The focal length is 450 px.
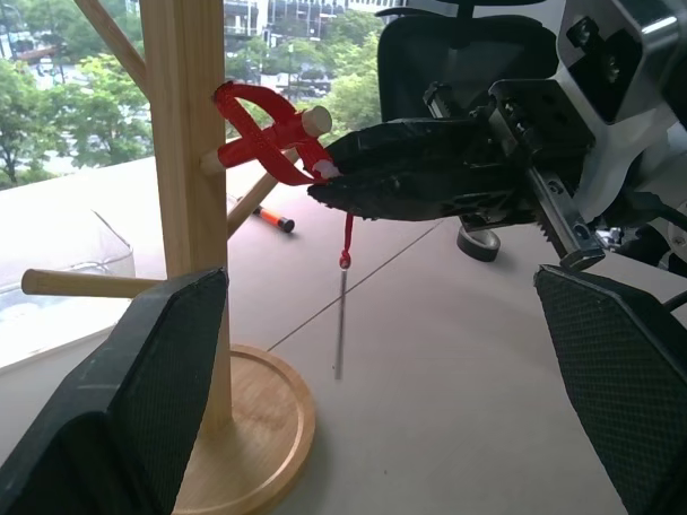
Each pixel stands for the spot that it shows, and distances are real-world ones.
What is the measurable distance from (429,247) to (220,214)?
33.2 cm

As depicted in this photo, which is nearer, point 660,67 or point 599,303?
point 599,303

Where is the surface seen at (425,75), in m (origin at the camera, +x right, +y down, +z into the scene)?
(0.160, -0.357, 0.863)

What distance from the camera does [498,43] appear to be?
0.833 m

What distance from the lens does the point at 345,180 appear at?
168mm

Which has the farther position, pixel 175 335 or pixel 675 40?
pixel 675 40

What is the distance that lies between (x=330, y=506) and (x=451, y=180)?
7.17 inches

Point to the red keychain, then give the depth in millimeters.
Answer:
(269, 141), 145 millimeters

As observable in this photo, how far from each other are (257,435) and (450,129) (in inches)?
7.43

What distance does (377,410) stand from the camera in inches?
11.37

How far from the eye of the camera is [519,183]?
171 millimetres

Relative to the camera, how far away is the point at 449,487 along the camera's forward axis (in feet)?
0.827

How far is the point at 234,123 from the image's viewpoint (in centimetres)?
14.9

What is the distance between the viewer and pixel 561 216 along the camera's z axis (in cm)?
15.3

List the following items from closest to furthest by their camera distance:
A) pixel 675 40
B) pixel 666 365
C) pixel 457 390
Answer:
pixel 666 365 < pixel 675 40 < pixel 457 390

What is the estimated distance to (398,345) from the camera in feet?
1.112

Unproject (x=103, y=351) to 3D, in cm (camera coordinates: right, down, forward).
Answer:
(-3.6, 1.4, 6.6)

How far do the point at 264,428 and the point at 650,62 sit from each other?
0.238 meters
